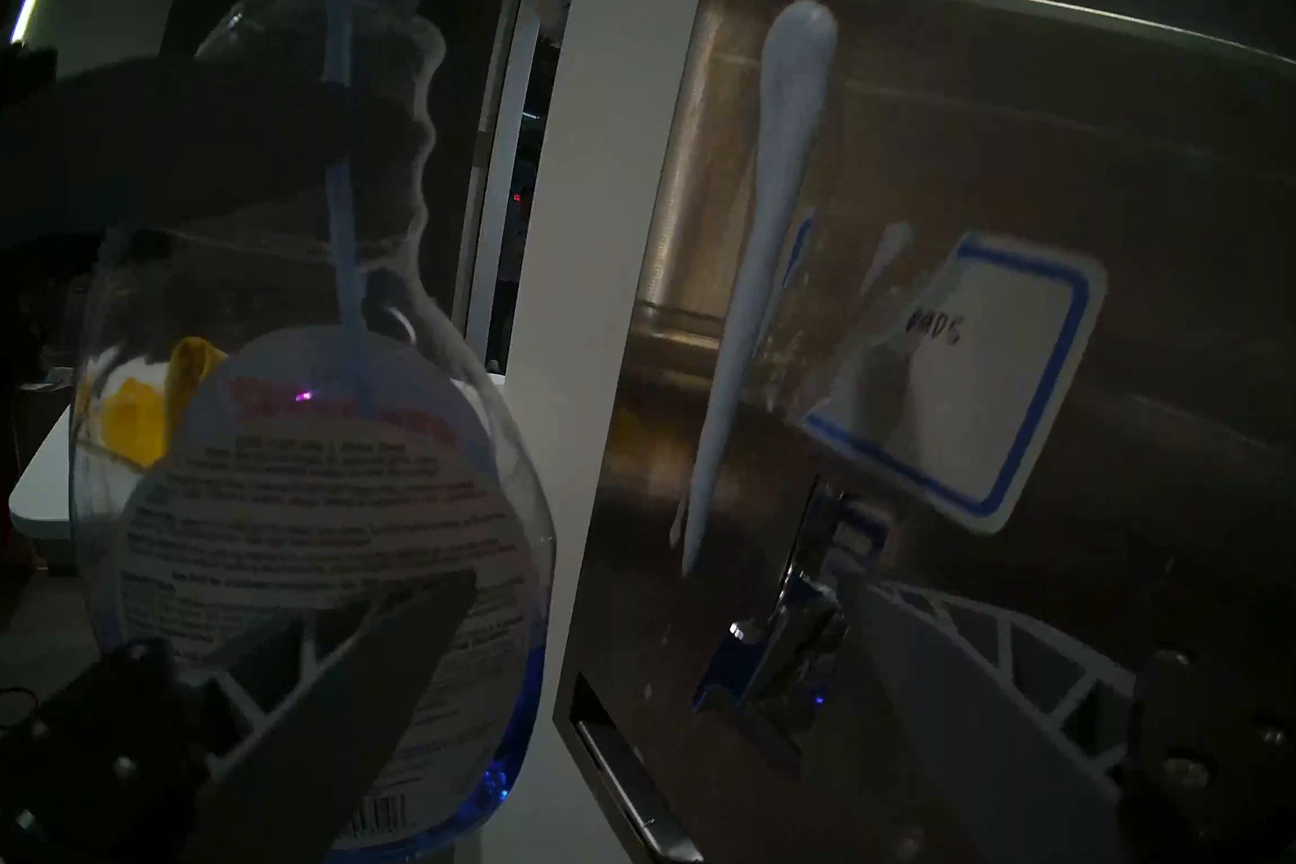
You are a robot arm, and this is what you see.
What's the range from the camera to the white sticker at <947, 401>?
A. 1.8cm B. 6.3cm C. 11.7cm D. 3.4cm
C
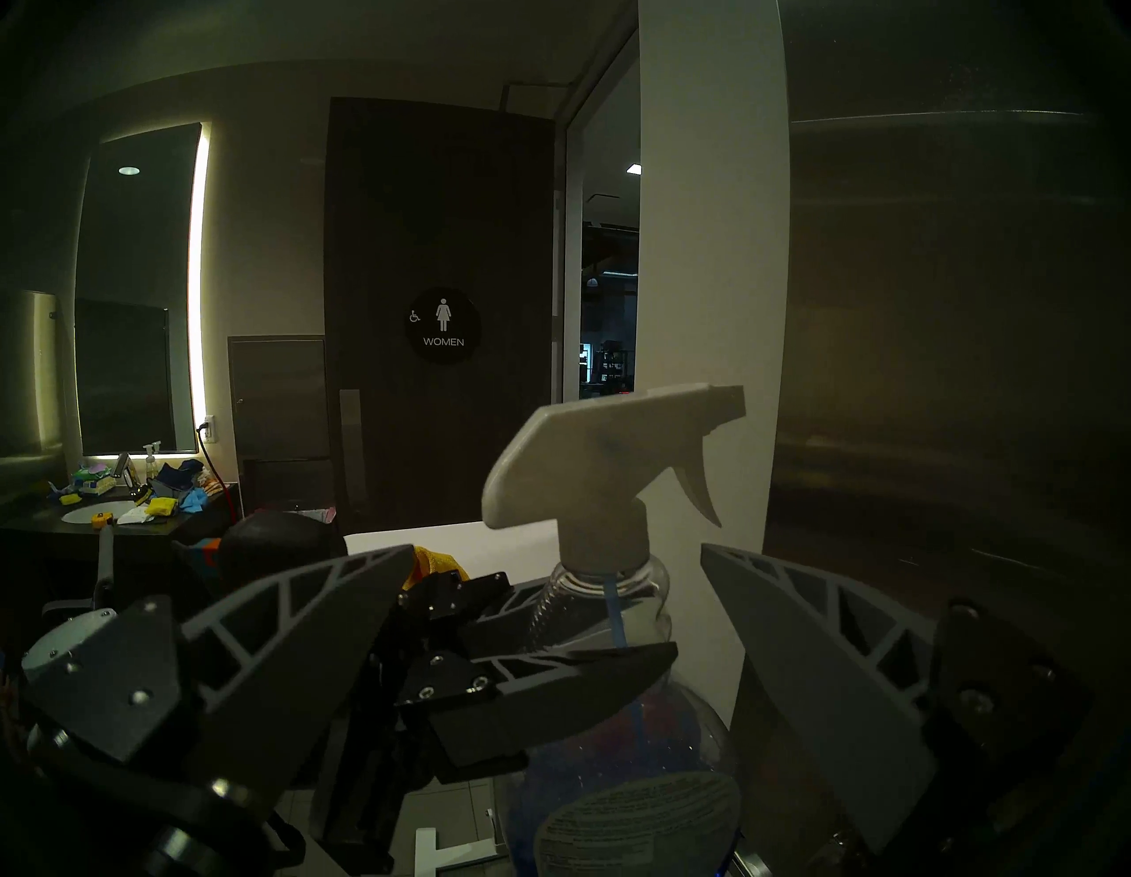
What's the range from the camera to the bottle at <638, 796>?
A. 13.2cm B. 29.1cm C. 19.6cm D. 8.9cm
A
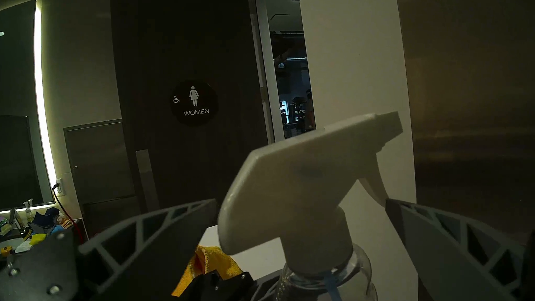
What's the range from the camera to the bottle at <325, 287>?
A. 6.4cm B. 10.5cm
B
